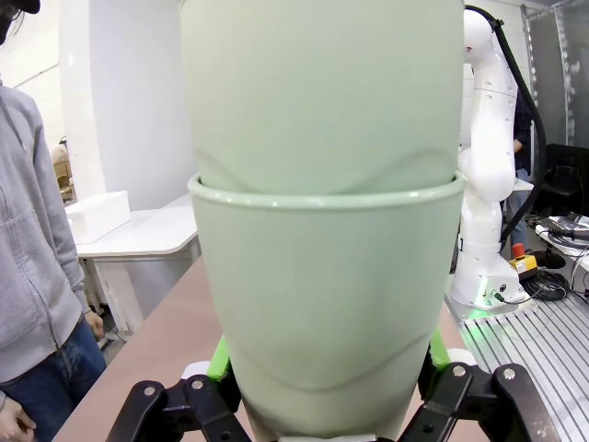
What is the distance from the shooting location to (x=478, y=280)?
750mm

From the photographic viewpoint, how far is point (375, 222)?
65 millimetres

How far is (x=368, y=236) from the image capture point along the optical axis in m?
0.066

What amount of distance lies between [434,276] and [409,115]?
0.132 feet

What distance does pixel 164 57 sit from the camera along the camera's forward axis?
245.1 centimetres

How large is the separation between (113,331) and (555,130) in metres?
4.440

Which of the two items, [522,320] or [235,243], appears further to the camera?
[522,320]

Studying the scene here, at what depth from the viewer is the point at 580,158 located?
2007 mm

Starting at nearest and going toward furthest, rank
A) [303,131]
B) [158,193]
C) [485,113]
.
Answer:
1. [303,131]
2. [485,113]
3. [158,193]

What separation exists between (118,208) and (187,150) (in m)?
1.689

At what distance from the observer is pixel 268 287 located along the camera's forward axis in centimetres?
7.5

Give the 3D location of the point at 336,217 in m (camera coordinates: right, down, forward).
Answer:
(0.008, -0.002, 0.065)

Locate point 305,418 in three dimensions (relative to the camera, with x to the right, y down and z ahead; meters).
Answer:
(0.003, 0.059, 0.092)

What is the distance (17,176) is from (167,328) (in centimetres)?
42.7

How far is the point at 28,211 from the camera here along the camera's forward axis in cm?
49.8

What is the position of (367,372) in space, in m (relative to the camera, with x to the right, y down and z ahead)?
(0.019, 0.039, 0.083)

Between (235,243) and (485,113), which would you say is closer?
(235,243)

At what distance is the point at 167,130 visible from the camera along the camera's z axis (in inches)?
100.14

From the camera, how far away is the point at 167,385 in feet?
1.485

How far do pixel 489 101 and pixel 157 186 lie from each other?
2309mm

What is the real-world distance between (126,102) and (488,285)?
88.99 inches

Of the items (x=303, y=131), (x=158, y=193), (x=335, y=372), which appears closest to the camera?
(x=303, y=131)

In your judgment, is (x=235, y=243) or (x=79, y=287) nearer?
(x=235, y=243)
